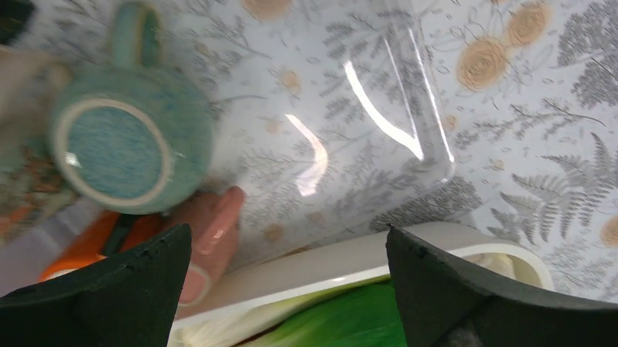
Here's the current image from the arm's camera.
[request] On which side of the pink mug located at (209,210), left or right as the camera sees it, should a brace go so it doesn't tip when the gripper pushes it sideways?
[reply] left
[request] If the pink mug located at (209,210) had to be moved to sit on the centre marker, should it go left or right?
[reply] right
